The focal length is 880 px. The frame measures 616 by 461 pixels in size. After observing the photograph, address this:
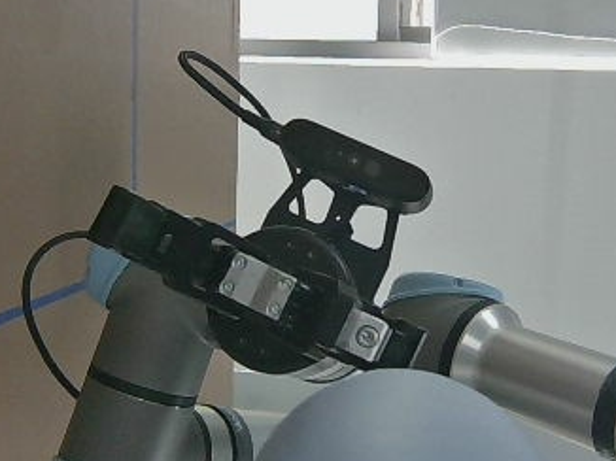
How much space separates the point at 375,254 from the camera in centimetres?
52.7

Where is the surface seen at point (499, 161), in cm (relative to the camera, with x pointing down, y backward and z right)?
(-19.8, -248.6, 54.9)

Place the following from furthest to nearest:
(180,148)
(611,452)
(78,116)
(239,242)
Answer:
(180,148)
(78,116)
(611,452)
(239,242)

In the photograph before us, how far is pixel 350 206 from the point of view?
0.513 meters

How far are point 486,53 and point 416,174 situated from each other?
6.812ft

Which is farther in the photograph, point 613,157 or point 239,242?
point 613,157

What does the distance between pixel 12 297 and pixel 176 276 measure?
433 mm

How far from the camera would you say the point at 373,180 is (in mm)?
496

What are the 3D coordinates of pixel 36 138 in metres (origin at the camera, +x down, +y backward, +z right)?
(-0.087, -0.835, -0.255)

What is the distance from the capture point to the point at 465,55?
8.133 ft

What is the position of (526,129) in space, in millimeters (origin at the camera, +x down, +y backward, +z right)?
(-286, -2453, 618)

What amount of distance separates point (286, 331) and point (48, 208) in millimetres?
492

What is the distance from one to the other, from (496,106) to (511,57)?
0.473ft

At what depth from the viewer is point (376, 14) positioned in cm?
270.0

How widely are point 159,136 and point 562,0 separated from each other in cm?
164.1

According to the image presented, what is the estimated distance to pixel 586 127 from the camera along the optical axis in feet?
7.912

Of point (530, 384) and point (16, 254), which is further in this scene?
point (16, 254)

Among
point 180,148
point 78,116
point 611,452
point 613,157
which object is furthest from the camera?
point 613,157

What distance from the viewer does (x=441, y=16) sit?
8.129ft

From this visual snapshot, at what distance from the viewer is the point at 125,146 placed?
1.027 m

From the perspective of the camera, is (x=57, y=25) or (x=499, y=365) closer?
(x=499, y=365)

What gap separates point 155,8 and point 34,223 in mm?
364

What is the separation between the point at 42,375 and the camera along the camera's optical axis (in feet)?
2.873
